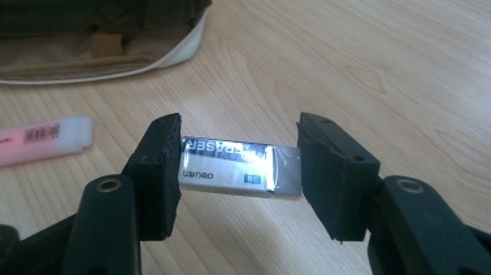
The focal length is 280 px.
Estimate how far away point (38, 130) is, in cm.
18.2
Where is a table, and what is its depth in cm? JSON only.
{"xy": [355, 47], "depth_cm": 21.7}
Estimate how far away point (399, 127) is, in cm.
17.9
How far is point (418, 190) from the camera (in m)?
0.064
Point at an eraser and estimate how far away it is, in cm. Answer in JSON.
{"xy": [239, 166], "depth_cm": 8.4}
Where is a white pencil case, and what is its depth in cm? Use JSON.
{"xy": [69, 27], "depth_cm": 24.7}
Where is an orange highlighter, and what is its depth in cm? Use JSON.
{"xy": [11, 143], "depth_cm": 17.8}
